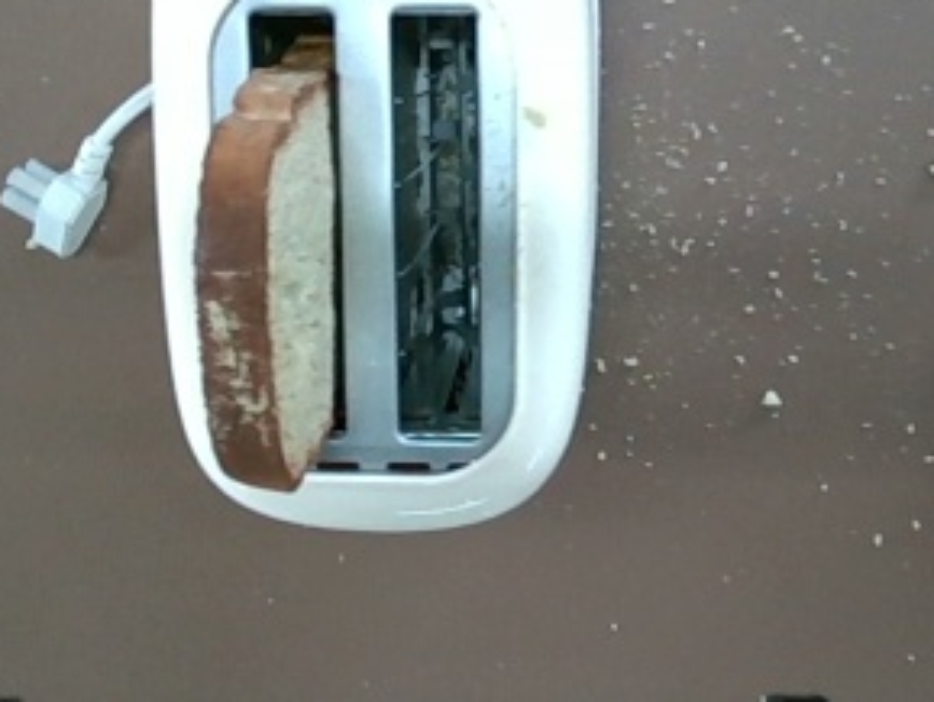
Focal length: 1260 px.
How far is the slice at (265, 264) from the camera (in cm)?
33.5
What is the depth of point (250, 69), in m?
0.368
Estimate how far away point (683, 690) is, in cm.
56.6
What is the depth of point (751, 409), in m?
0.538
